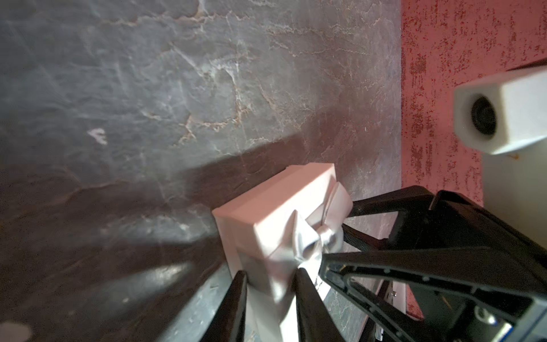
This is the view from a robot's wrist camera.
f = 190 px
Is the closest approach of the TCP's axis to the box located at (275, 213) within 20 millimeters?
no
